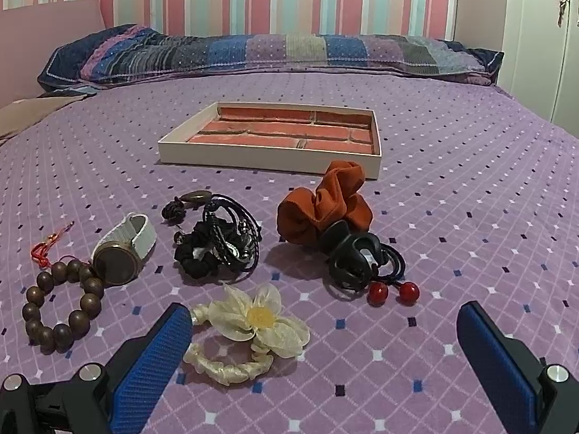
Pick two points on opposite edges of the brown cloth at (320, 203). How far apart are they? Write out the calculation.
Real size ~ 7.4 cm
Opposite edges: (277, 216), (358, 193)
Size in the image = sqrt((358 - 277)**2 + (216 - 193)**2) = 84 px
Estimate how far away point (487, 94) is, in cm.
110.2
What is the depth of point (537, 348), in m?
0.196
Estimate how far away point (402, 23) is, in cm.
164.2
